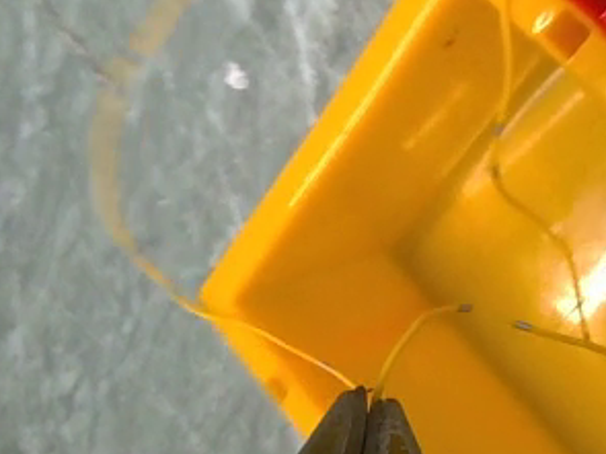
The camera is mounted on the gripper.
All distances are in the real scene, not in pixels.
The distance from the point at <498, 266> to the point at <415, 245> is 0.029m.
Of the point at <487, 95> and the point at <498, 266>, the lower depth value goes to the point at <487, 95>.
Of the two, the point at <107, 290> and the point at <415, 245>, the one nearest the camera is the point at <415, 245>.
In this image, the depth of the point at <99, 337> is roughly 0.379m.
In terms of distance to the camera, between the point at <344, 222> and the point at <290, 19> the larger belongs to the point at <290, 19>.
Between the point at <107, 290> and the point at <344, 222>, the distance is 0.184m.
